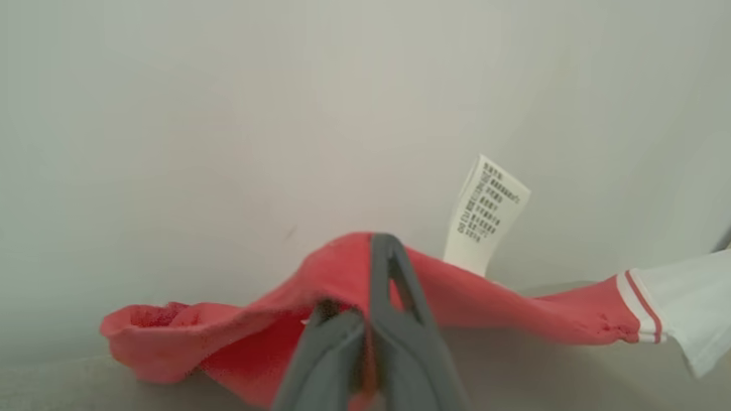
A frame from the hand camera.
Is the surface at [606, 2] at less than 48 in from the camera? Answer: yes
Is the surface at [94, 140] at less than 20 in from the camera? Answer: yes
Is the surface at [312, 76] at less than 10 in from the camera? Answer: no
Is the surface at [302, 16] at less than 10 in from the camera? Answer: no
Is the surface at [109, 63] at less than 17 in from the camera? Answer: yes
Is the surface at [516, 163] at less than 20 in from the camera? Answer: no
